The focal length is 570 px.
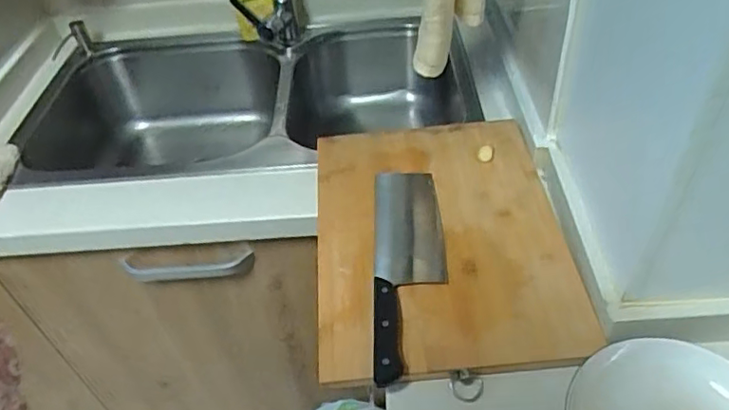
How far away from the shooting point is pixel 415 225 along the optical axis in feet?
2.425

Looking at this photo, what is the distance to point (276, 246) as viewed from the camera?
86.7cm

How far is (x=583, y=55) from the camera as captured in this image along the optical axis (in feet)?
2.361

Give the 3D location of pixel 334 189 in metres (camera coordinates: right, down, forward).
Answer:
(-0.042, -0.022, 0.799)

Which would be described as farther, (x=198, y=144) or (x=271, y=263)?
(x=198, y=144)

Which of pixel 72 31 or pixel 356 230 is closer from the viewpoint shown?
pixel 356 230

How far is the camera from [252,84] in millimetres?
1209

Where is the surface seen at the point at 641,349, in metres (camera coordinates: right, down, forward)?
(0.266, 0.139, 0.549)

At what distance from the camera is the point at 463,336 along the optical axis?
2.022 feet

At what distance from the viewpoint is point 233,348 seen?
1.055 metres

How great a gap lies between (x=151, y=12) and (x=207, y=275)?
24.56 inches

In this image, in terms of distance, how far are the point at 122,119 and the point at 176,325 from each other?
0.483 meters

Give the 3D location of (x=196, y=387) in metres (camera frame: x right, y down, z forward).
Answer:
(-0.330, 0.360, 1.124)

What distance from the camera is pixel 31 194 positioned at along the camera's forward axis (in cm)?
85.6

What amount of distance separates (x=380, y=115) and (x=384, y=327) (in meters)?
0.777

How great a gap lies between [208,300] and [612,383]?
0.661 metres

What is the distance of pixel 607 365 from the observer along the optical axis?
55.5 centimetres

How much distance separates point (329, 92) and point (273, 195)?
47.9cm

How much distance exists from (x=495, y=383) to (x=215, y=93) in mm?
921

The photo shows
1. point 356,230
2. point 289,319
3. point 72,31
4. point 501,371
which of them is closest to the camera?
point 501,371

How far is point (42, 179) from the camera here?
87.6cm

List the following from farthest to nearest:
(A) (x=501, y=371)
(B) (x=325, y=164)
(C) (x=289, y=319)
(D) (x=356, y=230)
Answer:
(C) (x=289, y=319) → (B) (x=325, y=164) → (D) (x=356, y=230) → (A) (x=501, y=371)

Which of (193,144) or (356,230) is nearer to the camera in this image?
(356,230)
